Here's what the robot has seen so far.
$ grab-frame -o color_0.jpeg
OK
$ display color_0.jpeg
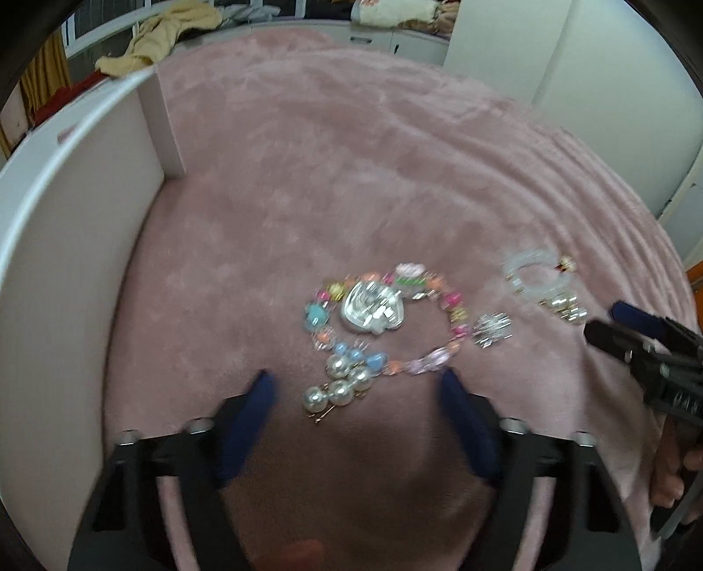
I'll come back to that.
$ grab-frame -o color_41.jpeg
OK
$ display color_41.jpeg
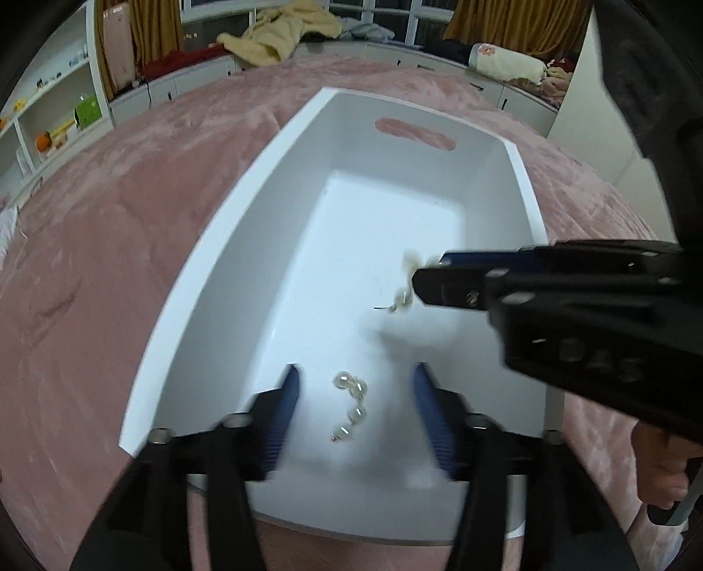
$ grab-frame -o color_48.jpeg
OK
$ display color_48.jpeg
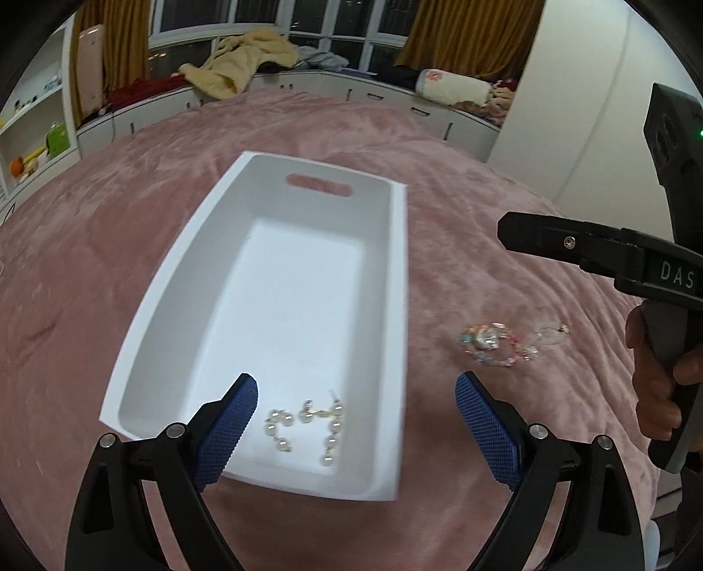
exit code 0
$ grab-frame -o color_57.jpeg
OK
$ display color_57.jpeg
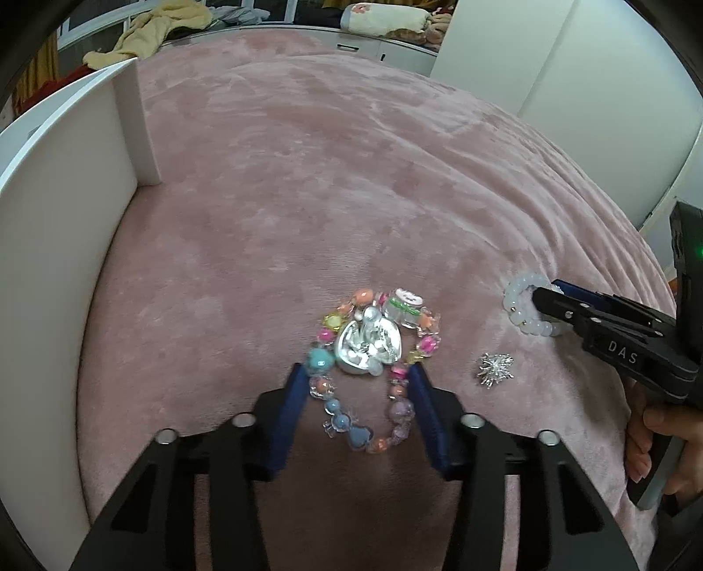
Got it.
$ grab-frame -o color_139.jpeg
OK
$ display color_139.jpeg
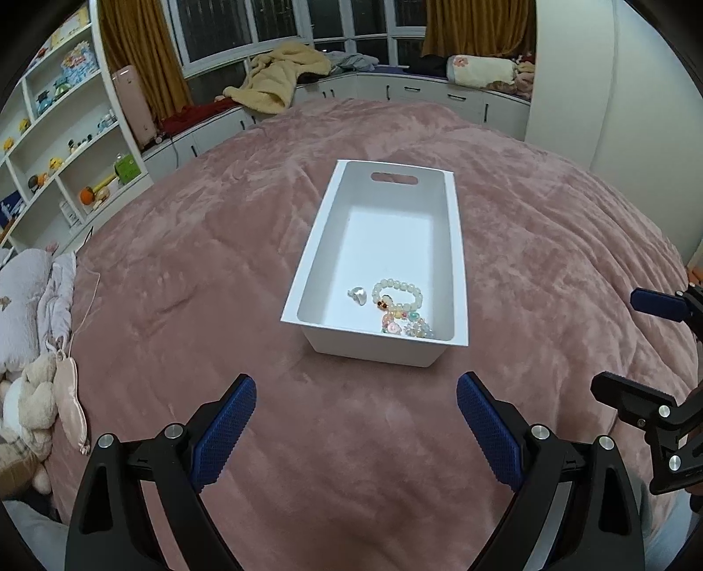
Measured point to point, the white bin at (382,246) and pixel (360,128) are 430 millimeters apart.
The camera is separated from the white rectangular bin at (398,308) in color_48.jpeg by 186 millimeters.
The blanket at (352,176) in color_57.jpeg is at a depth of 177 millimeters.
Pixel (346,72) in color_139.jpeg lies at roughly 1589 millimeters from the camera.
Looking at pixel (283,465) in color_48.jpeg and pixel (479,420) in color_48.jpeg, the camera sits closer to pixel (479,420) in color_48.jpeg.
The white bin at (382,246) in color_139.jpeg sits 425 millimeters from the camera.
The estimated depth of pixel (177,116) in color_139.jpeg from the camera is 1103 millimeters.
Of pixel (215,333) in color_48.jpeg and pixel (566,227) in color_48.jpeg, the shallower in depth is pixel (566,227) in color_48.jpeg.
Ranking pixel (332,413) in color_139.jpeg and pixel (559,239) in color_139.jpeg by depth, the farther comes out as pixel (559,239) in color_139.jpeg.
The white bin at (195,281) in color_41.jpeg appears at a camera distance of 95 millimeters.
